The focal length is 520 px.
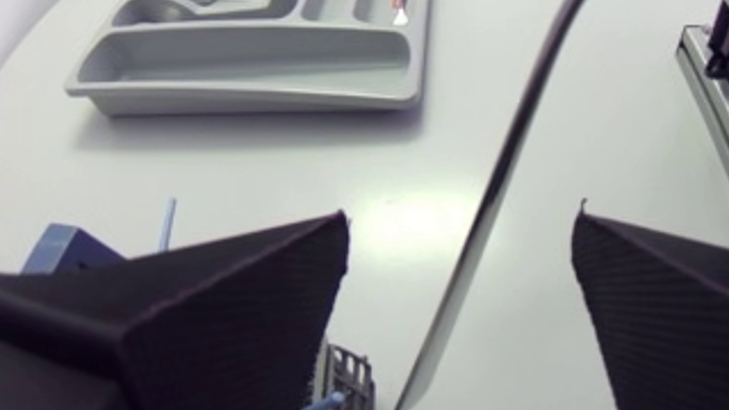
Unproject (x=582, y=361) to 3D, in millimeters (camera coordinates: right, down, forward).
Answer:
(132, 104, 298)

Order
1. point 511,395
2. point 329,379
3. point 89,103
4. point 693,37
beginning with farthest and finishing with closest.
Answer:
point 89,103, point 693,37, point 511,395, point 329,379

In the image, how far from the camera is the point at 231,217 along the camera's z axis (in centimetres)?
40.8

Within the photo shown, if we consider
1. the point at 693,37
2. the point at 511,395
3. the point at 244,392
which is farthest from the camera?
the point at 693,37

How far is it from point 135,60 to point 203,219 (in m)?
0.23

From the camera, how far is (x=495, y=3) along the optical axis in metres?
0.49

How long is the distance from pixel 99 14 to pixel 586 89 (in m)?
0.64

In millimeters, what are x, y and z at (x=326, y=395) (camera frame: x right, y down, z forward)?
(-18, 80, 208)

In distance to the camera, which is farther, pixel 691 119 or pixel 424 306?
pixel 691 119

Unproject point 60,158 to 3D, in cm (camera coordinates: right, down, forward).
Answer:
(-32.9, -3.3, 48.5)

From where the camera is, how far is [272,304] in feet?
0.26

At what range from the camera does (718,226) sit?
0.32 m

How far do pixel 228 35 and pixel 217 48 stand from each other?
23 millimetres

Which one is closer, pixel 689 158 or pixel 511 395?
pixel 511 395

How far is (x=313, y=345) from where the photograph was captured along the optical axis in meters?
0.10

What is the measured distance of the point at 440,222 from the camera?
372mm

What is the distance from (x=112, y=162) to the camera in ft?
1.53

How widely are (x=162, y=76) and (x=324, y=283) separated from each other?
49.2 centimetres

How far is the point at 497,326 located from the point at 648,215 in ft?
0.46

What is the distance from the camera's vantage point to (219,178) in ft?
1.42

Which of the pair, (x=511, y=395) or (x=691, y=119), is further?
(x=691, y=119)

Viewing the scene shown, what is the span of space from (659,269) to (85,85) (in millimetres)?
511

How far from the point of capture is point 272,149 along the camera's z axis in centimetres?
43.9
